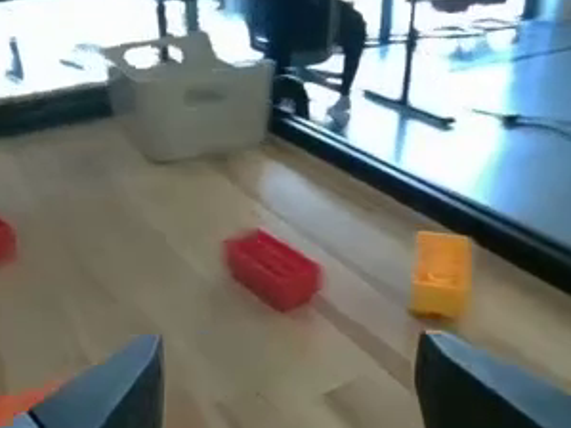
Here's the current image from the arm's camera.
### Planning a pinch grasp on the yellow-orange block located at (442, 281): how wide is it, in cm? Answer in JSON.
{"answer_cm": 3}

### Whats the length of the red block located at (272, 268)
In cm, please. Answer in JSON.
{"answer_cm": 7}

